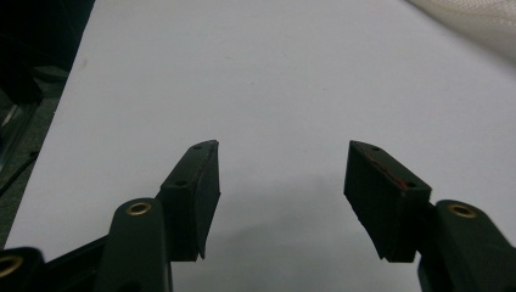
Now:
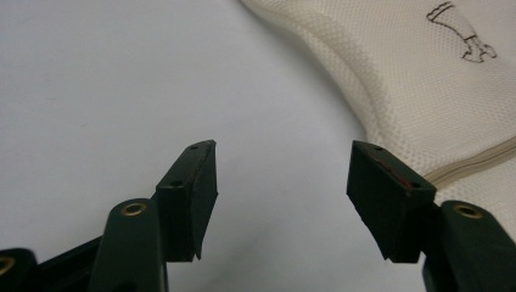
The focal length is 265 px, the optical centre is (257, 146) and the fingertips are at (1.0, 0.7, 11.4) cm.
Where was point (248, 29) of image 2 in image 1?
[441, 33]
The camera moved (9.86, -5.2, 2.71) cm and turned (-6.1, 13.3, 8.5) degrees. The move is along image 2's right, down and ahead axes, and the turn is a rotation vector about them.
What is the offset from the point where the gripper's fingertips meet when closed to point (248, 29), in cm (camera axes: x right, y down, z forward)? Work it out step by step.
Same point in image 1: (441, 33)
Lens distortion: small
Without the rotation = (441, 33) rotated by (6.1, -13.3, -8.5) degrees = (350, -7)
Parallax in x = 350 - 248 = 102 px
Pixels from centre = 350 - 257 = 93 px
Depth = (focal length * move right - pixels from centre * move ahead) / parallax = (265 * 9.86 - 93 * 2.71) / 102 = (2612.9 - 252.03) / 102 = 2360.87 / 102 = 23.1 cm
Right of the camera = (x - centre x) * depth / focal length = (248 - 257) * 23.1 / 265 = -0.8 cm
Down from the camera = (y - centre y) * depth / focal length = (29 - 146) * 23.1 / 265 = -10.2 cm
From the fingertips = (right, down, depth) - fingertips = (-0.8, -10.2, 23.1) - (1.0, 0.7, 11.4) = (-1.8, -10.9, 11.7) cm
Between the fingers? no
